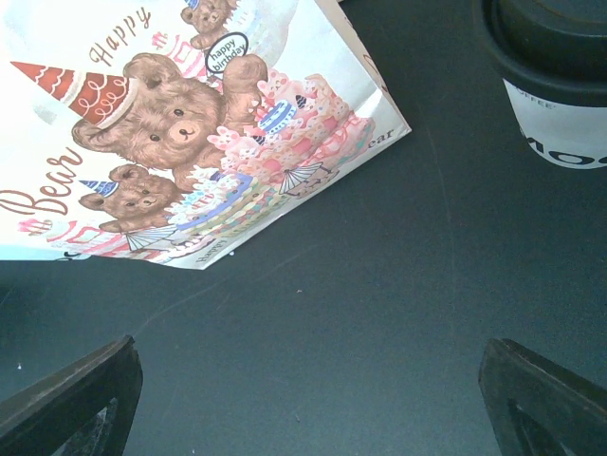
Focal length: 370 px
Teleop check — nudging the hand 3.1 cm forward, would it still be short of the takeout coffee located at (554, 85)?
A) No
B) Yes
B)
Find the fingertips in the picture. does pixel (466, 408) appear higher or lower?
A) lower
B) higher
A)
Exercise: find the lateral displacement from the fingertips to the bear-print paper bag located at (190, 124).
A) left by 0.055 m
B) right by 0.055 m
A)
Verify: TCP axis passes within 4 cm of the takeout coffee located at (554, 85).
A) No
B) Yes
A)
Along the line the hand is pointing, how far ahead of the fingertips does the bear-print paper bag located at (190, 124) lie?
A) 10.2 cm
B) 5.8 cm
A)
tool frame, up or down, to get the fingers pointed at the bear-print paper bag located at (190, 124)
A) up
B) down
A)
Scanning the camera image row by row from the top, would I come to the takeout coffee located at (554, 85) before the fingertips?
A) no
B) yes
B)
